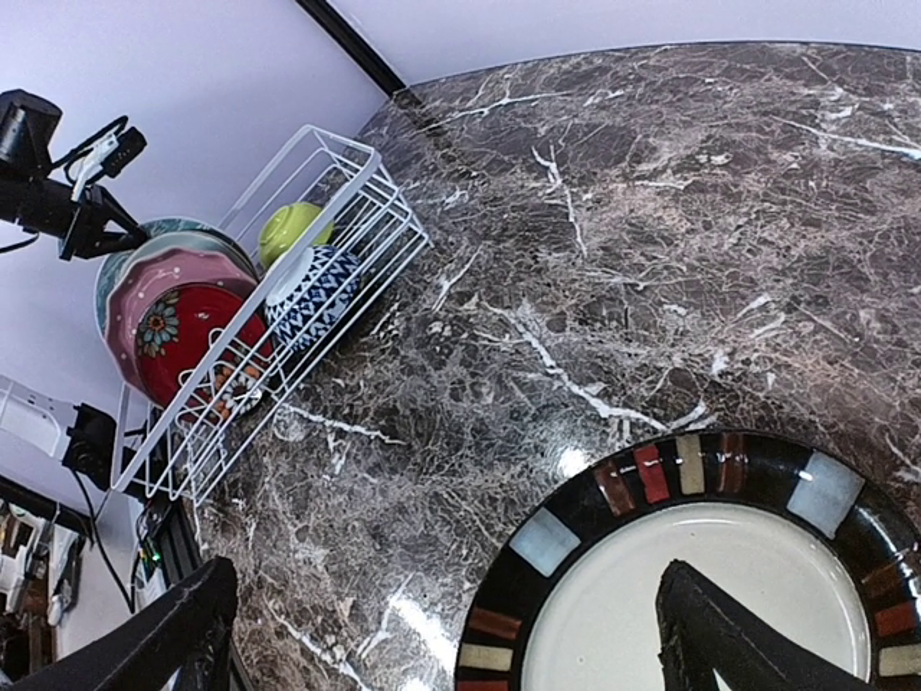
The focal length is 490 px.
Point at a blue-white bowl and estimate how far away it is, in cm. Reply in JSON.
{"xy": [292, 303], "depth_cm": 42.8}
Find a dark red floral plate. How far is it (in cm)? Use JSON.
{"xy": [190, 315], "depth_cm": 46.5}
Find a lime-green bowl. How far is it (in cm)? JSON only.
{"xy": [285, 226], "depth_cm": 54.4}
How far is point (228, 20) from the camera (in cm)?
64.1
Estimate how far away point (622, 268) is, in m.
0.311
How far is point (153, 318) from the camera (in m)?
0.457
